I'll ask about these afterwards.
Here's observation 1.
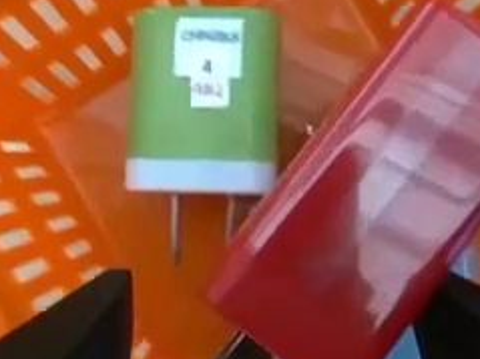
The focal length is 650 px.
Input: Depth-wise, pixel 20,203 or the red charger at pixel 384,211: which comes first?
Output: The red charger at pixel 384,211.
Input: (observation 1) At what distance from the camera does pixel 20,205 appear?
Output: 13.3 centimeters.
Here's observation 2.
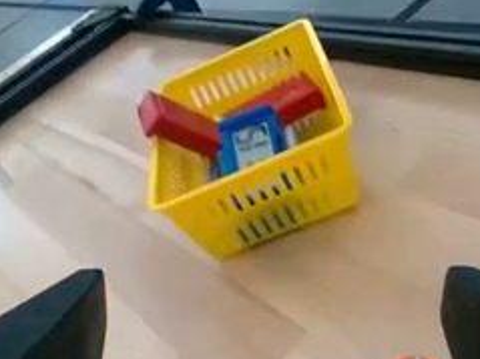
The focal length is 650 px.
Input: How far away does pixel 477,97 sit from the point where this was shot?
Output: 38.7 centimeters.
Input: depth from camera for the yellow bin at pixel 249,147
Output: 37.3 centimeters.
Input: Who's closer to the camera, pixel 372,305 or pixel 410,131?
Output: Pixel 372,305.
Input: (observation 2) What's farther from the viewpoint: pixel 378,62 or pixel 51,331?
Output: Pixel 378,62.
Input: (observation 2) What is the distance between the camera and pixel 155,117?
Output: 37.9 centimeters.
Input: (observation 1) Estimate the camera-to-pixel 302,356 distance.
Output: 9.2 centimeters.
